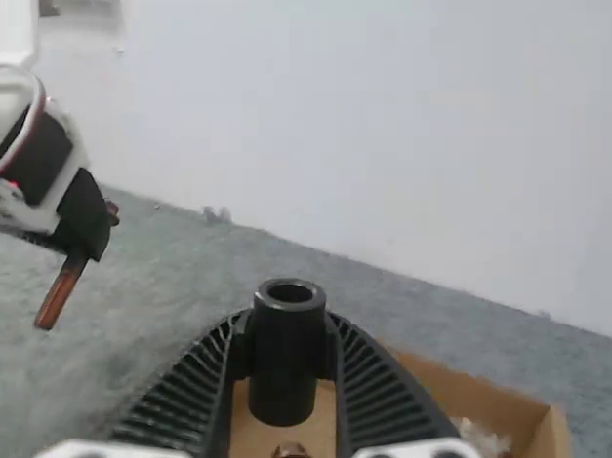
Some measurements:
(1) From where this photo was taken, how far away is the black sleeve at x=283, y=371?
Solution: 0.113 m
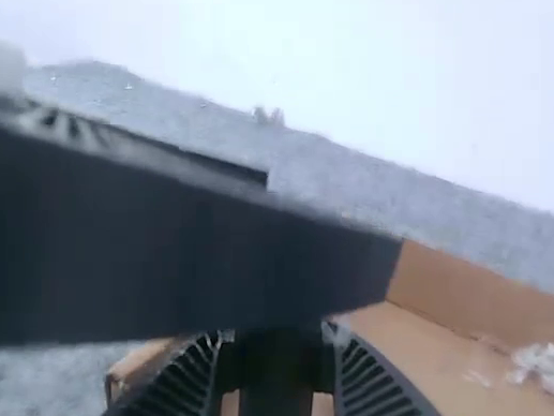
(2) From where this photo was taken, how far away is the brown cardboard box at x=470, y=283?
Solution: 0.224 m
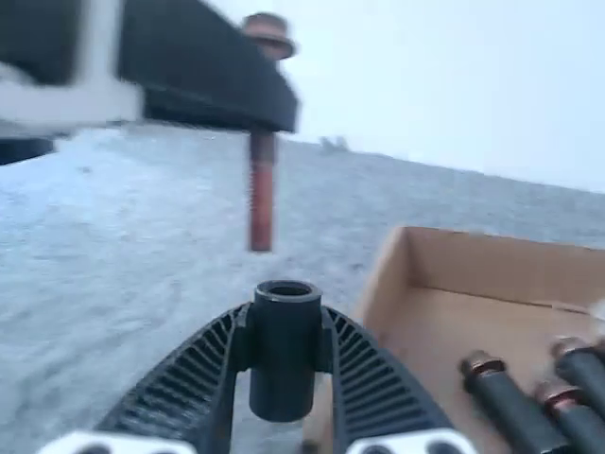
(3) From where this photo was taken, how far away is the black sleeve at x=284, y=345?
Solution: 0.115 m
